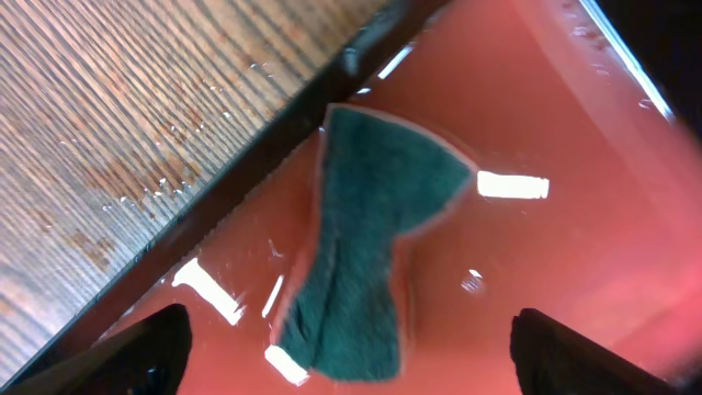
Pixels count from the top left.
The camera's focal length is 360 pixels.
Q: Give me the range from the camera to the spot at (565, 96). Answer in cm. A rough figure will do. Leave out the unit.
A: 13
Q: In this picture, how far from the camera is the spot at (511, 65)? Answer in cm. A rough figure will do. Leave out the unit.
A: 13
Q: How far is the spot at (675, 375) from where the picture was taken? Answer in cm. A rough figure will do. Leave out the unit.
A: 15
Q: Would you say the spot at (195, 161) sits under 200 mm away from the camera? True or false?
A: True
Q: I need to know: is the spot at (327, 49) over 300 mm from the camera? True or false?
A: False
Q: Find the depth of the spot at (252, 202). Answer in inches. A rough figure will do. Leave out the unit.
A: 6
